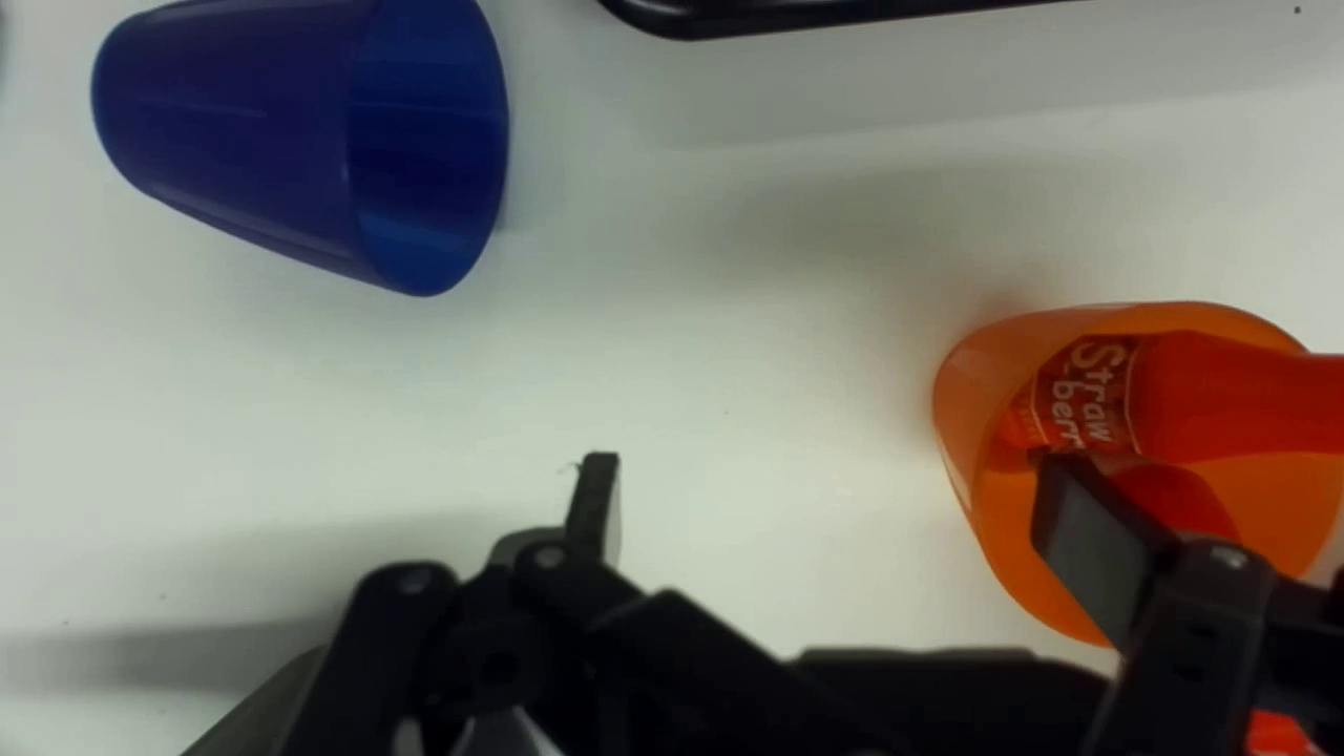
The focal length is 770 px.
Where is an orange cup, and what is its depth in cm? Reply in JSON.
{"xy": [1276, 489], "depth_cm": 15.9}
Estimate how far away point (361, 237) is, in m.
0.170
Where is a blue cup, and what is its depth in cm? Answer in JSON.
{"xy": [300, 117], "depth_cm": 16.3}
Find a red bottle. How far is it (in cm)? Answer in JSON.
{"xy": [1182, 395], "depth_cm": 15.2}
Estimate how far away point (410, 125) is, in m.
0.205
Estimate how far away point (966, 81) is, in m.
0.219
